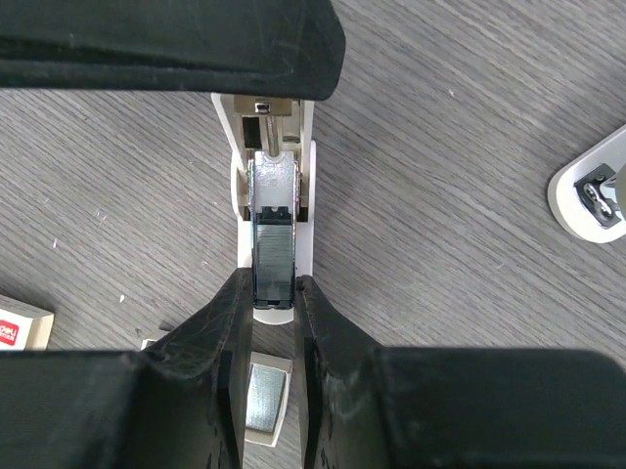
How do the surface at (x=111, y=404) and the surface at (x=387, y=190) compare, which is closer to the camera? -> surface at (x=111, y=404)
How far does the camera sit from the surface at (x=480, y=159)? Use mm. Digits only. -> 159
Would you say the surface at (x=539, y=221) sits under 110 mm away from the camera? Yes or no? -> No.
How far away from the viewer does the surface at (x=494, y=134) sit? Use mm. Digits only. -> 158
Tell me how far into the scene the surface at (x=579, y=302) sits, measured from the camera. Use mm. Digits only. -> 163
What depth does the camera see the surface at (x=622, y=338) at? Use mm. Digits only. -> 164
